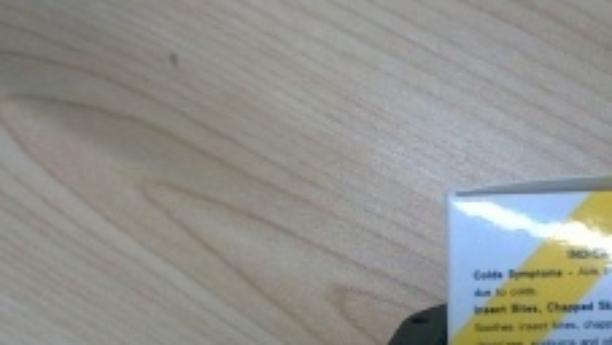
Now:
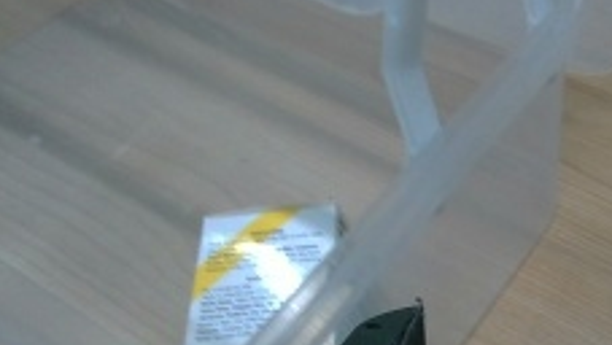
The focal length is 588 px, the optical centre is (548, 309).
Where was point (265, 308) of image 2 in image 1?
out of view
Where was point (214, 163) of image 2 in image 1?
out of view
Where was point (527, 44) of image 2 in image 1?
out of view
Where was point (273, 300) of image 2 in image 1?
out of view
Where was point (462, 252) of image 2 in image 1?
out of view
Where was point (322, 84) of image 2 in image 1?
out of view
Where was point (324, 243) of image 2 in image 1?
out of view
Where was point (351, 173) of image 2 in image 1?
out of view
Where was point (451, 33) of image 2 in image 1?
out of view
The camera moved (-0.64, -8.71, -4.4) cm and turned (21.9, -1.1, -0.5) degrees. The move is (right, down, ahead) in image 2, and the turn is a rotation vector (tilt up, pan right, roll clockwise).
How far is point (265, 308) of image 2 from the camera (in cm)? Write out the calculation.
In image 1: out of view, so can't triangulate
Depth ≈ 17.6 cm
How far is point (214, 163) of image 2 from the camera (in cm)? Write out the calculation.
In image 1: out of view, so can't triangulate
Depth ≈ 27.0 cm
